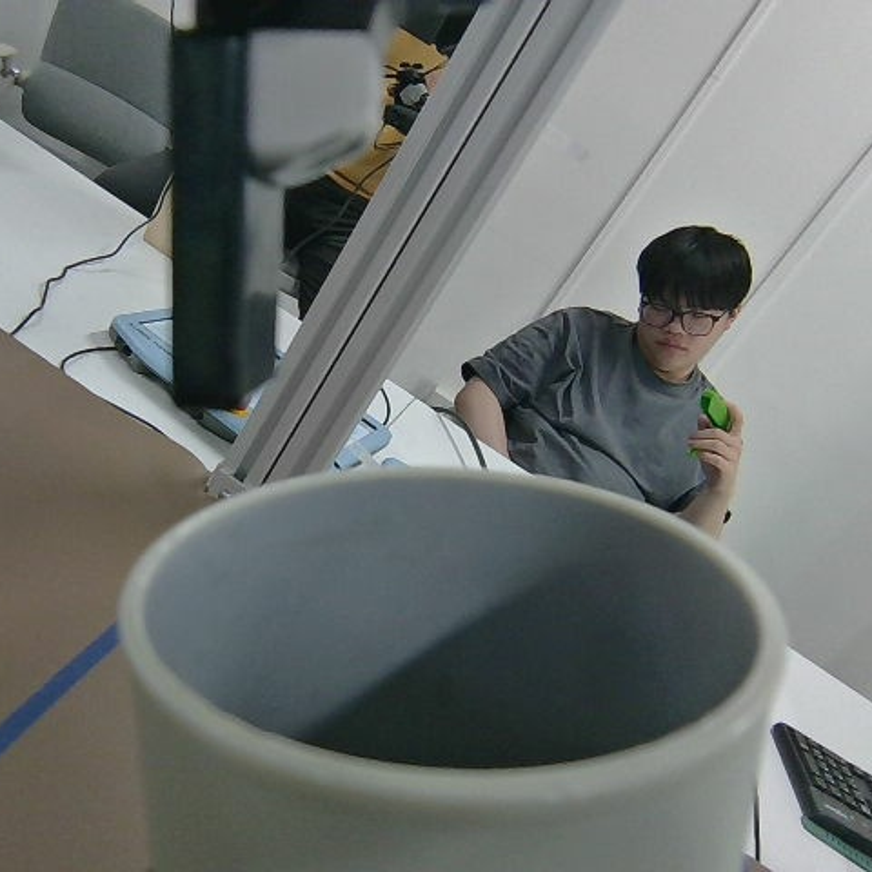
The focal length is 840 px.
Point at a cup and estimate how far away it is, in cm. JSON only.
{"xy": [404, 671], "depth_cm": 15.0}
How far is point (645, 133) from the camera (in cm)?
217.5
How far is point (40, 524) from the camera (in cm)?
48.0
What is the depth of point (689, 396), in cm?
163.4
